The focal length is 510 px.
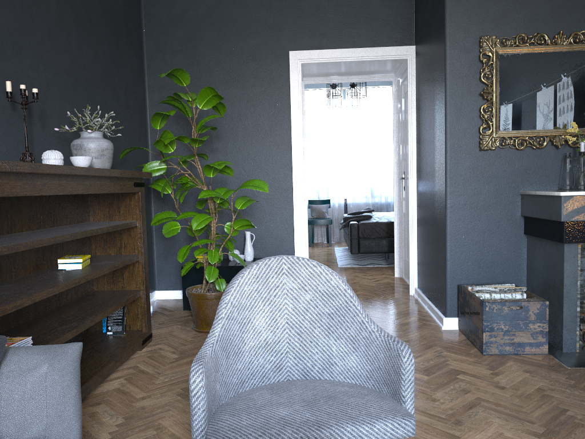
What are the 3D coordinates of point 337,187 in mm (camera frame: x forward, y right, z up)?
(9216, 816, 735)

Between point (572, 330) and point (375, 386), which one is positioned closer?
point (375, 386)

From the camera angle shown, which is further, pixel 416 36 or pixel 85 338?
pixel 416 36

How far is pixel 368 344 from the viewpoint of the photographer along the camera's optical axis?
1.60 meters

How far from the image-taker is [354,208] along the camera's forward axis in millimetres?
9222

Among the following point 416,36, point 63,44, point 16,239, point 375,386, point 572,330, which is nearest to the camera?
point 375,386

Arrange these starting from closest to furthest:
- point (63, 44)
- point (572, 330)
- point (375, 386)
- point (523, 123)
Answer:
point (375, 386)
point (572, 330)
point (63, 44)
point (523, 123)

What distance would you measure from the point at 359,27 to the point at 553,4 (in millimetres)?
1683

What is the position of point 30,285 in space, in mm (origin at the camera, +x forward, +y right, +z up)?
(2396, -1239, -274)

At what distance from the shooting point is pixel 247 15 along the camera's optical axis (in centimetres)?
465

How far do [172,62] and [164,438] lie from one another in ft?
11.8

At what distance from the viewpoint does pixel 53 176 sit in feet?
7.48

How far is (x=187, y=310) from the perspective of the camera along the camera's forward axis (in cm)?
439

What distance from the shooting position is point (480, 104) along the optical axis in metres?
3.50

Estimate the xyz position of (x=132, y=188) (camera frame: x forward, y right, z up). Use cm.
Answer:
(323, -102, 25)

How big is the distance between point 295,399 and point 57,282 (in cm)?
153

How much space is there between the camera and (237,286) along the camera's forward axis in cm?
160

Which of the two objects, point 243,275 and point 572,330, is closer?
point 243,275

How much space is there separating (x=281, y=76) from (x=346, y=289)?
11.3 ft

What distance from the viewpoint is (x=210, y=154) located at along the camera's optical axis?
4772 millimetres

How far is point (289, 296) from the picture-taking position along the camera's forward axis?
5.54 feet

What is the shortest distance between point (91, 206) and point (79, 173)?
1083mm

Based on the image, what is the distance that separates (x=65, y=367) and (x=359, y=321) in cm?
88
